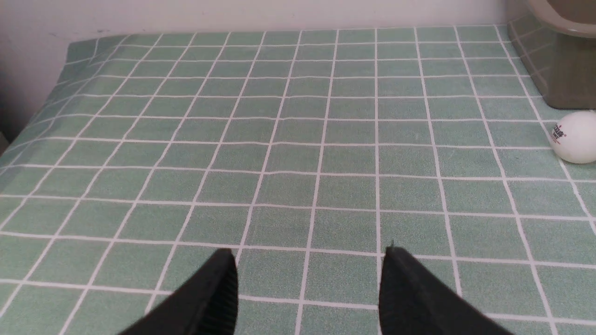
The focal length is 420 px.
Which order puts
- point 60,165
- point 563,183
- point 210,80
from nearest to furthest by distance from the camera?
1. point 563,183
2. point 60,165
3. point 210,80

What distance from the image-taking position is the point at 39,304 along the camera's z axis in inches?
10.62

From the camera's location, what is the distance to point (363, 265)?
27.4 cm

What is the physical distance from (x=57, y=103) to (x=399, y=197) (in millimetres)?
369

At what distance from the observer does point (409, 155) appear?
0.35 m

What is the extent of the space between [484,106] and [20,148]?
435mm

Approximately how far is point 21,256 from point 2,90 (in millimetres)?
487

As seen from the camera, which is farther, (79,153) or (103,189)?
(79,153)

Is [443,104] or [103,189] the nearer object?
[103,189]

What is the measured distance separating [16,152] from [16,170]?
0.03 m

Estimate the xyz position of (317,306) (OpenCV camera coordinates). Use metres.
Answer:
(0.011, 0.081, 0.255)

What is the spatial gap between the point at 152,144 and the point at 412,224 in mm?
240

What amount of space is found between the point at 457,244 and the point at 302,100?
21.3cm

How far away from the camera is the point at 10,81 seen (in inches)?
25.46

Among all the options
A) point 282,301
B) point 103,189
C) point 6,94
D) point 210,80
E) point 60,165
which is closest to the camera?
point 282,301

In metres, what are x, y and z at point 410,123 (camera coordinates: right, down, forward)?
(0.101, -0.045, 0.383)

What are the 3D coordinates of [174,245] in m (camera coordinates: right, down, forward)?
(-0.088, 0.051, 0.298)

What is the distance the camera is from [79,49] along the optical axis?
0.55 m

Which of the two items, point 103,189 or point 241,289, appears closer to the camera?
point 241,289

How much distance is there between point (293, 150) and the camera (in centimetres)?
36.6

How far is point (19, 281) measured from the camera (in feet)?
0.93

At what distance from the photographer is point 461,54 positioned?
1.543 feet

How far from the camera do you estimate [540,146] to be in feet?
1.14
